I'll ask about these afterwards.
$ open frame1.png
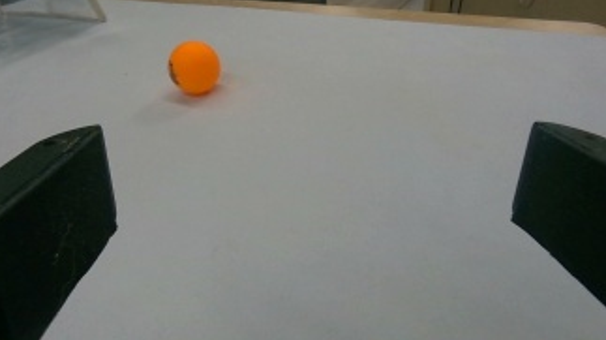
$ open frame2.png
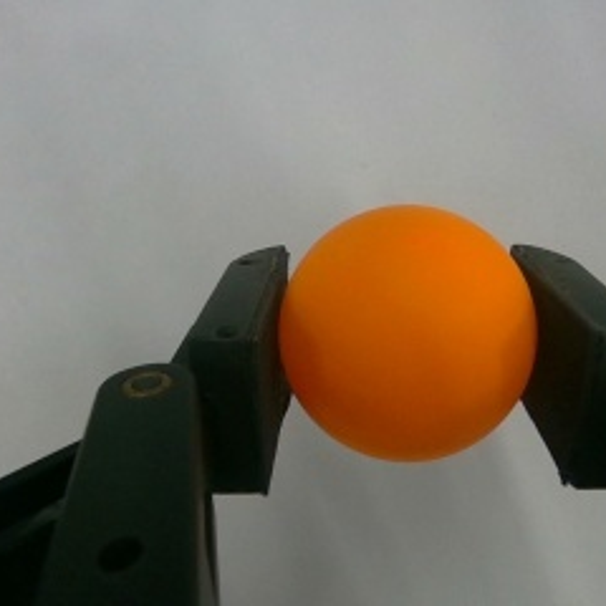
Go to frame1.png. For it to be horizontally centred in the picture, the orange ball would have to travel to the right.
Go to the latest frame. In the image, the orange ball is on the right.
